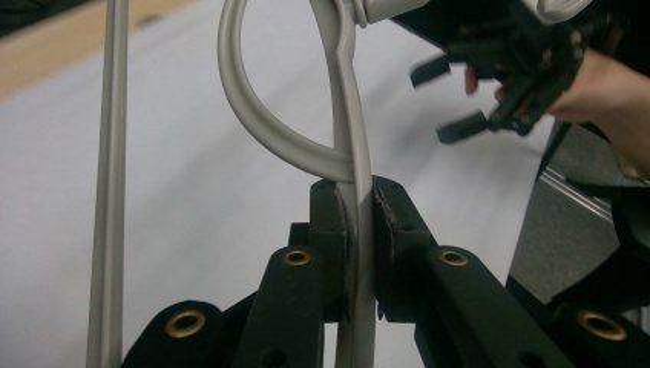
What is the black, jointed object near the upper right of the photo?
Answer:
It appears to be another gripper-like device, with a person's hand beside it.
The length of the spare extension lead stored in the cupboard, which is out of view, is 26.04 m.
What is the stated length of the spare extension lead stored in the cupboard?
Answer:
The stated length of the spare extension lead is 26.04 m.
Guess how far the point at (353, 258) is from the lens. Reply in plain English.
Answer:
Estimated at 3.6 inches.
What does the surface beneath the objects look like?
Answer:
The surface is a smooth, plain white tabletop or sheet.
what is distance of the point at (445, 270) to the camera
Reply in plain English.
Answer:
That's 2.6 inches.
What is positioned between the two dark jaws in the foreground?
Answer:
A pale grey cable or cord
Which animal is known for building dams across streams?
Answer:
The beaver is known for building dams across streams.
For the point at (49, 82) and the grey bar @ (353, 230), whose distance to the camera is larger? Reply in plain English.
Answer:
I'd go with the point at (49, 82).
